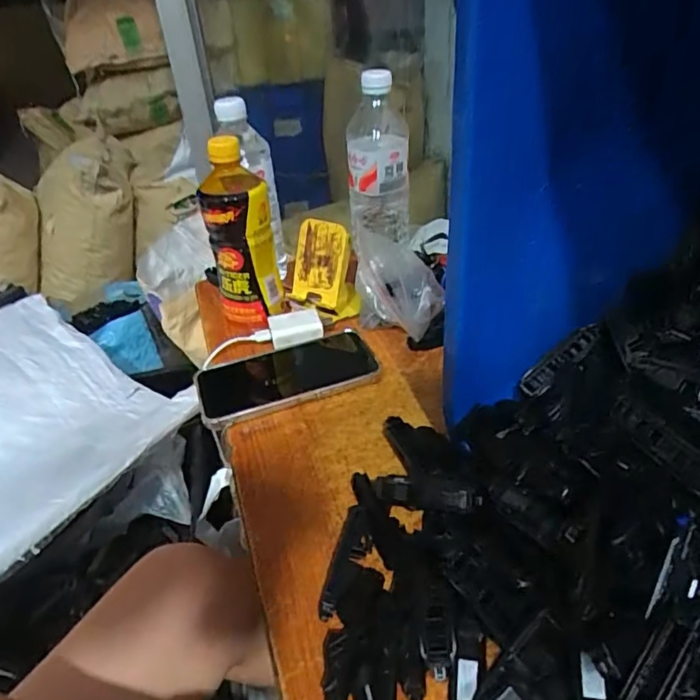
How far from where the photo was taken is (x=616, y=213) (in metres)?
0.408

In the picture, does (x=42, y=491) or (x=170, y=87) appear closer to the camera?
(x=42, y=491)

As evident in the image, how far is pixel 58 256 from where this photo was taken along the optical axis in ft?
4.435

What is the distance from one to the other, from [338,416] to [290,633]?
0.631 feet

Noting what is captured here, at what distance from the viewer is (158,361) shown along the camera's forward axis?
1.079 m

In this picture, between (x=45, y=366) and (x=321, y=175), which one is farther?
(x=321, y=175)

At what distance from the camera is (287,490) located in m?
0.426

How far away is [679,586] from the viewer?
0.286 metres

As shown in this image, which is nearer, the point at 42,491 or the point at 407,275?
the point at 407,275

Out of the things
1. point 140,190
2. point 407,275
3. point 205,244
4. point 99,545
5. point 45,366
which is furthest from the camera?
point 140,190

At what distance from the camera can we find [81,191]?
125.0 cm

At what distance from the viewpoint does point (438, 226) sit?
27.79 inches

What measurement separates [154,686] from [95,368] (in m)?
0.657

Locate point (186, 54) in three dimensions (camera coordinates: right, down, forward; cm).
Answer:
(-32.6, -58.9, 110.1)

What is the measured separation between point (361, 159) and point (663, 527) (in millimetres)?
460

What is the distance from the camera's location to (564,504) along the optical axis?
333mm

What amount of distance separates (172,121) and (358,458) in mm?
1623

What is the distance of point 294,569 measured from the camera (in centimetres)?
36.5

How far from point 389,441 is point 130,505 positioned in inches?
20.51

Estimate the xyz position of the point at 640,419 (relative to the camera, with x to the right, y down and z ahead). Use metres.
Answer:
(0.173, 0.042, 0.329)

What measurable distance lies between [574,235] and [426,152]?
3.889 ft

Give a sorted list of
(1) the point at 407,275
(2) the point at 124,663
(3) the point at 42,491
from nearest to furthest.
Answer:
(2) the point at 124,663 → (1) the point at 407,275 → (3) the point at 42,491

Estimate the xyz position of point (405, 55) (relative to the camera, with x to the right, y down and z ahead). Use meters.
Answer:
(0.166, -0.878, 1.645)
